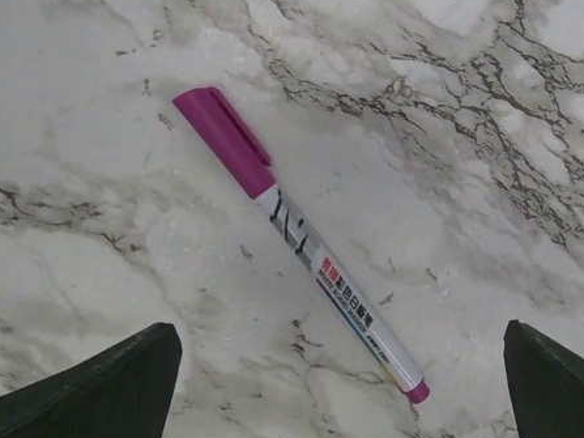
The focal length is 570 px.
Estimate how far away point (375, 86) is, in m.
0.196
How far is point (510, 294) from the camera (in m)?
0.218
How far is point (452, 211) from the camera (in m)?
0.209
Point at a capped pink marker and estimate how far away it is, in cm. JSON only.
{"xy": [311, 250], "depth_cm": 20.1}
